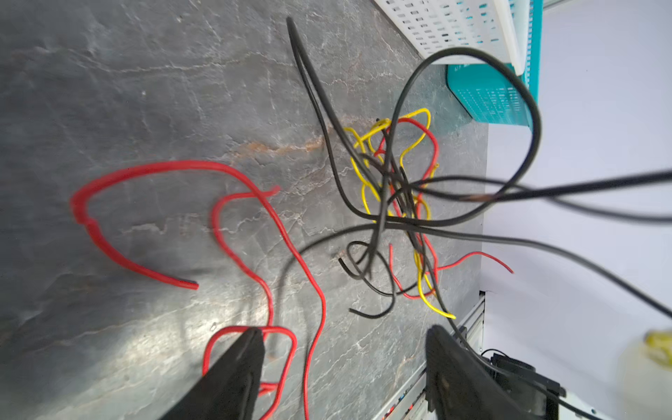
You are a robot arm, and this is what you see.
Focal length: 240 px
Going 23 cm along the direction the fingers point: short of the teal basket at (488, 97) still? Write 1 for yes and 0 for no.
1
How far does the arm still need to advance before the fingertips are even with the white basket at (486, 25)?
~19.1 cm
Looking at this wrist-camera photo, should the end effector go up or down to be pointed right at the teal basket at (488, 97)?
Up
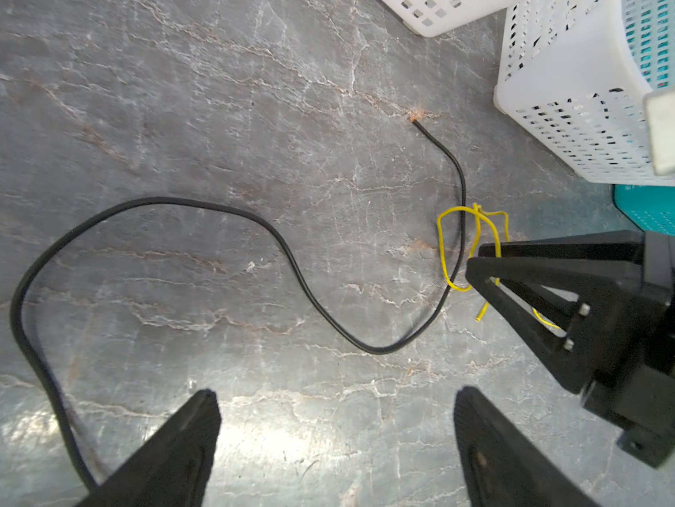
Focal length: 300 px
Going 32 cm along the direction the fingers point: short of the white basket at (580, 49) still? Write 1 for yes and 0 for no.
0
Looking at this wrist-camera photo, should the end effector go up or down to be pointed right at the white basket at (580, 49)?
Up
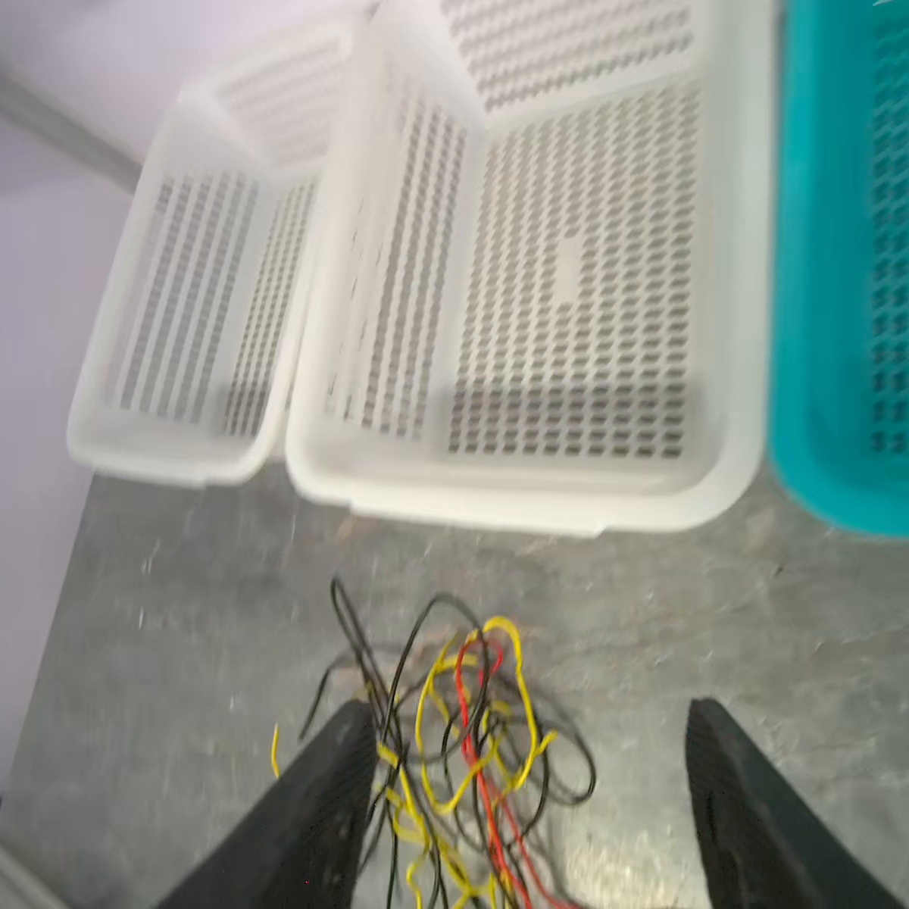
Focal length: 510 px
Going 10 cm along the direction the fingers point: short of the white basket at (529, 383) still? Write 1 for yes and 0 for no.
1
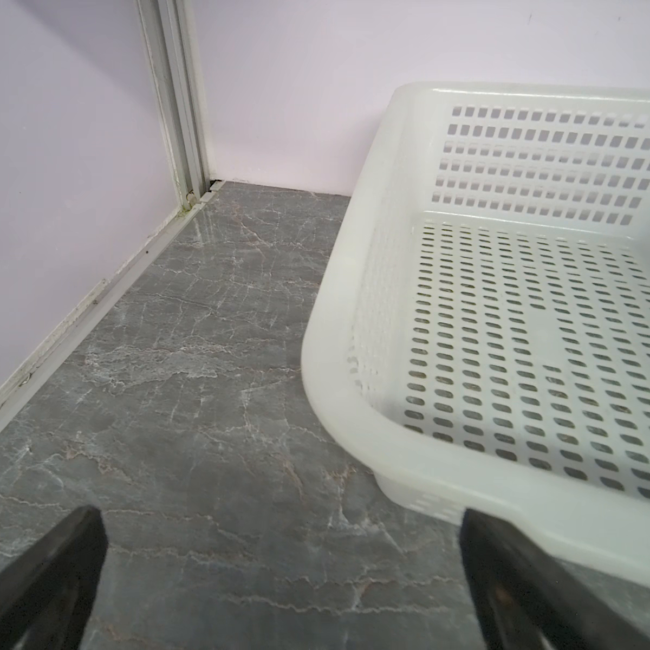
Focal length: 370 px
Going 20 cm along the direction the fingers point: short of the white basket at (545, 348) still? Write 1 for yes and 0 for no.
0
